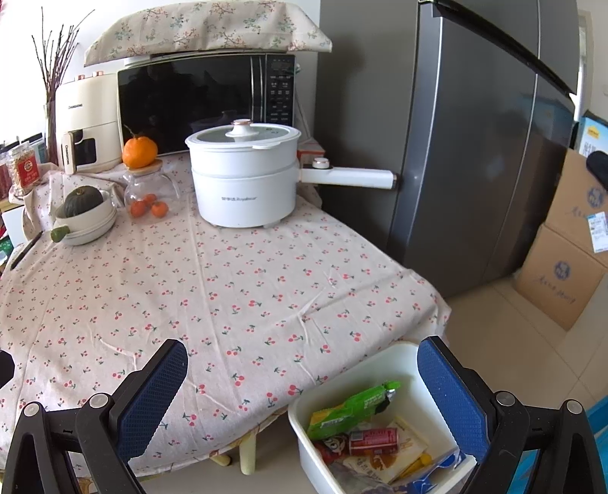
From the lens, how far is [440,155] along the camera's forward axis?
19.71 inches

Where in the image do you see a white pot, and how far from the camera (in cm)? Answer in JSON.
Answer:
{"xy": [243, 182], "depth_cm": 47.9}

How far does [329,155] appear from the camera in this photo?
2.935ft

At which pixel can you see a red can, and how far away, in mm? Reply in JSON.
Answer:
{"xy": [374, 441], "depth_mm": 397}

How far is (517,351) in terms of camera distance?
643 mm

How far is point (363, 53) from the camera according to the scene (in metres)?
0.580

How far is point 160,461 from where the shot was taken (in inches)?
8.46

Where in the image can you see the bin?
(380, 357)

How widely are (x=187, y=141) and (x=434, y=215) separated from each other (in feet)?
1.810

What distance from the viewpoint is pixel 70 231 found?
0.435 metres

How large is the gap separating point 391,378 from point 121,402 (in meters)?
0.431

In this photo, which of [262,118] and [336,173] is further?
[262,118]

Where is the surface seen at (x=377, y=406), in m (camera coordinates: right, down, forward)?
(0.118, 0.245, 0.394)

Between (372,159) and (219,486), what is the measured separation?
0.827 metres

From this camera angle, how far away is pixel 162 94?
0.525m

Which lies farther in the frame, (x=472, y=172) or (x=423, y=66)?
(x=472, y=172)

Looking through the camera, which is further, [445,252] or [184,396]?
[445,252]

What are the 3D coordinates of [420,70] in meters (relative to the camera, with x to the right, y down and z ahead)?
(0.233, -0.372, 0.432)

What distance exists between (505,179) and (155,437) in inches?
36.86

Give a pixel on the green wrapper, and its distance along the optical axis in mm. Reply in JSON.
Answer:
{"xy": [353, 409], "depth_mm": 357}

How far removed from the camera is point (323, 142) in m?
0.918

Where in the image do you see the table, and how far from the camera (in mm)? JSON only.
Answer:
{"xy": [228, 285], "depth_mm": 416}
